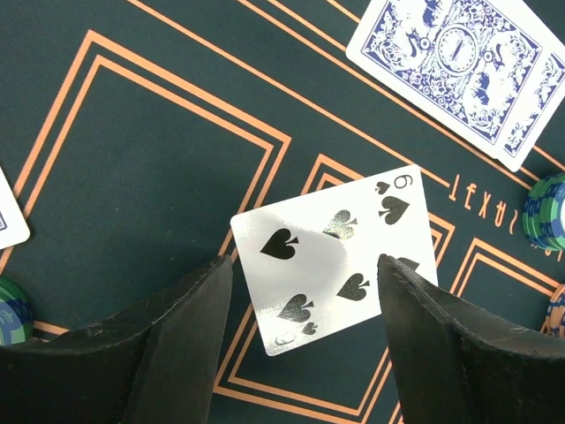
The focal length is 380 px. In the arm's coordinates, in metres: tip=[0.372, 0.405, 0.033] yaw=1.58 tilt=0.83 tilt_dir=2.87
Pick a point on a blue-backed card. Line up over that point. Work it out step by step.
Blue-backed card: at (452, 50)
Where the gripper would land: (290, 279)
Gap right in the picture ≈ 0.072 m
Gap up in the picture ≈ 0.100 m
Picture right, in the arm's axes = (cos(yaw), sin(yaw)) = (cos(1.58), sin(1.58)) = (-0.009, 1.000)
Picture up, in the arm's axes = (-sin(yaw), cos(yaw)) = (-1.000, -0.009)
Move = gap right * picture right + gap up * picture up = 0.072 * (-0.009, 1.000) + 0.100 * (-1.000, -0.009) = (-0.101, 0.071) m
Target = tip + move = (0.372, 0.405) + (-0.101, 0.071) = (0.271, 0.476) m
Distance to move = sqrt((-0.101)^2 + 0.071^2) = 0.123 m
Lined up before moving (within 0.02 m)? 0.123 >= 0.02, so no
